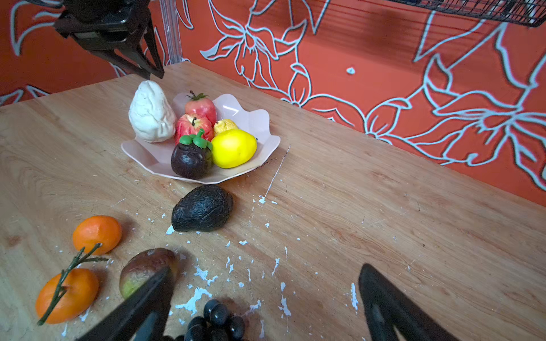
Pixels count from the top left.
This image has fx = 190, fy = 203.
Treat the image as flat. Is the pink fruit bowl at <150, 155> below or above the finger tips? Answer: Above.
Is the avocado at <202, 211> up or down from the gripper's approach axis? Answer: Down.
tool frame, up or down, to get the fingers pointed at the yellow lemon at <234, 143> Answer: Down.
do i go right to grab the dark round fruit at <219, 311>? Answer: No.
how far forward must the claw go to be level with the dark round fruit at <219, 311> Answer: 4.0 centimeters.
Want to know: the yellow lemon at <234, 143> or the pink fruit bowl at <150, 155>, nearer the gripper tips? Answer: The yellow lemon.
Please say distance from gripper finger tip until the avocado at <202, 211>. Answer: 16.9 centimeters.
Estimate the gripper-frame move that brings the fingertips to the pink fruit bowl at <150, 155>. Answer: Left 19.4 centimeters / down 3.8 centimeters / forward 22.5 centimeters.
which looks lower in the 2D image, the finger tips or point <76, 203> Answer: The finger tips.
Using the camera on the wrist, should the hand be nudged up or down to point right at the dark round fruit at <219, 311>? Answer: Down.
